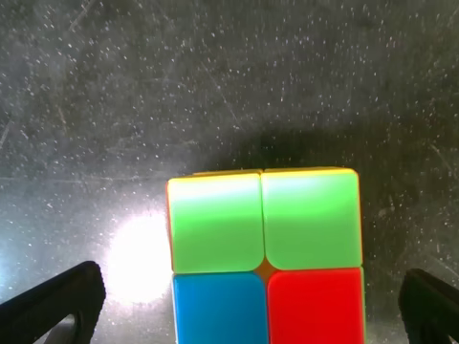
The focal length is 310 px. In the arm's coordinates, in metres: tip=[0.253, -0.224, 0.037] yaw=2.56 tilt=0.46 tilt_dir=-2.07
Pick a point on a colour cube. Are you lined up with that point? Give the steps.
Colour cube: pixel (265, 253)
Where the gripper would land: (252, 271)
Error right in the image ~ 0.005 m
Error up in the image ~ 0.011 m
Image right, in the arm's axes = (cos(yaw), sin(yaw)) = (cos(2.56), sin(2.56)) = (-0.836, 0.549)
Image up, in the arm's axes = (-sin(yaw), cos(yaw)) = (-0.549, -0.836)
Move = error right * image right + error up * image up = 0.005 * (-0.836, 0.549) + 0.011 * (-0.549, -0.836) = (-0.010, -0.006) m
New position = tip + move = (0.253, -0.224) + (-0.010, -0.006) = (0.243, -0.230) m
Distance to move = sqrt((-0.010)**2 + (-0.006)**2) = 0.012 m
Lined up (within 0.02 m)? 0.012 < 0.02, so yes
